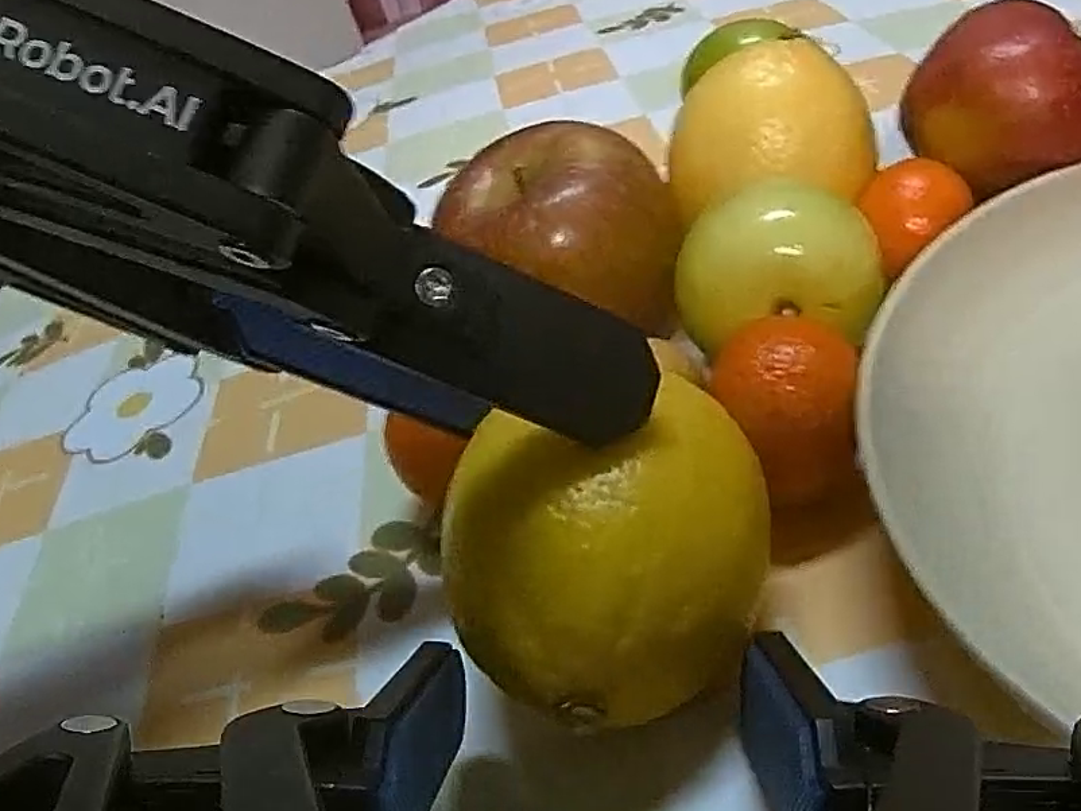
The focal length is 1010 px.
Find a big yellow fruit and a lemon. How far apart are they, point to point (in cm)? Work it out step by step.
Big yellow fruit: pixel (779, 107), depth ≈ 23.6 cm
Lemon: pixel (607, 575), depth ≈ 12.8 cm
Gap across the image ≈ 10.6 cm
Depth gap = 23.6 - 12.8 = 10.8 cm
Total distance = sqrt(gap across the image^2 + depth gap^2) = sqrt(10.6^2 + 10.8^2) = 15.1 cm
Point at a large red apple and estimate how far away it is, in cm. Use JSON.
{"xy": [1003, 101], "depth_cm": 22.6}
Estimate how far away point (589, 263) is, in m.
0.22
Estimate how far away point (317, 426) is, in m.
0.28
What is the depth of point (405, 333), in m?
0.12
